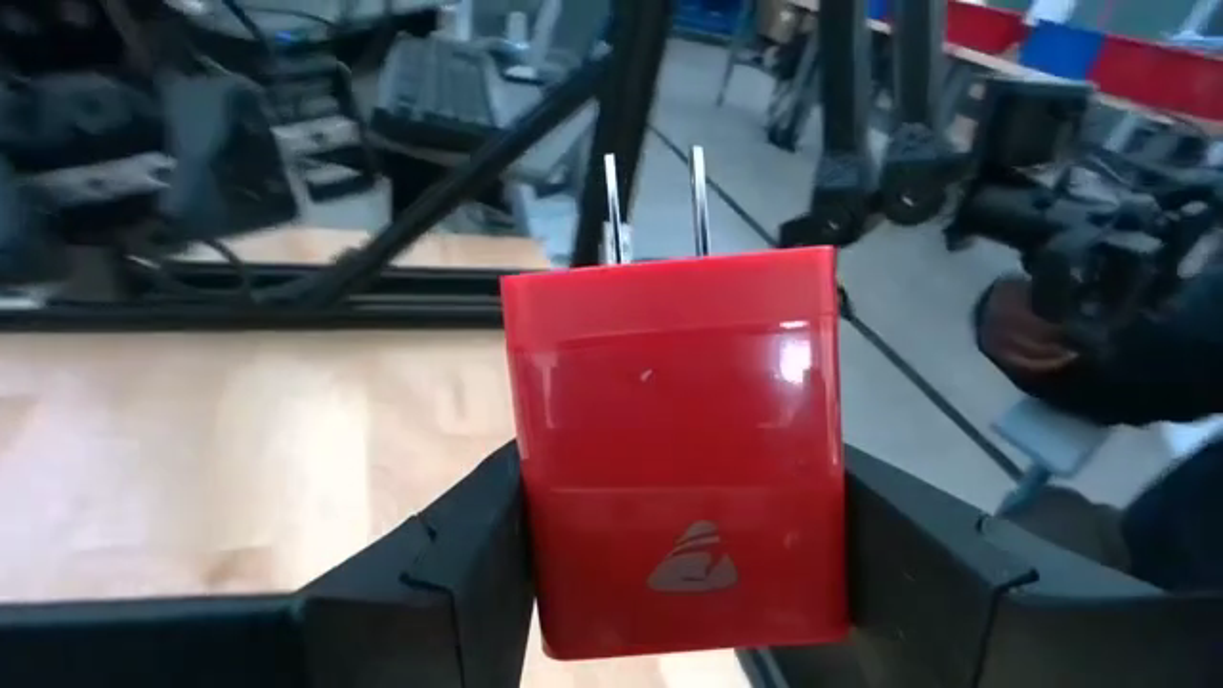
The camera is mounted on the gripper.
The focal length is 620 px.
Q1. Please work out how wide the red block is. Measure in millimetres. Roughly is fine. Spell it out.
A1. forty-four millimetres

